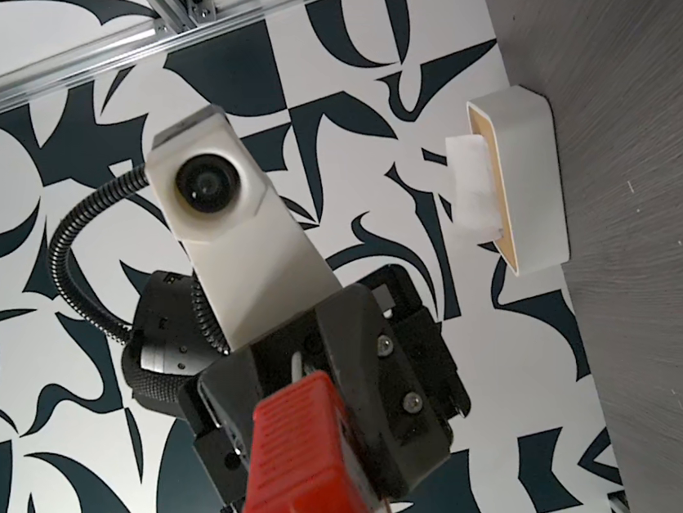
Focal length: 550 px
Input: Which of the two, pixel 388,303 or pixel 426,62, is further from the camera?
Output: pixel 426,62
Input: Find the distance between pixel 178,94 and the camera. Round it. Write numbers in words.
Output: eighty-two centimetres
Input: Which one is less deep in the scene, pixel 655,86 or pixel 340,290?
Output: pixel 340,290
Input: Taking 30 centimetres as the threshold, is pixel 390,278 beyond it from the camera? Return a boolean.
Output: false
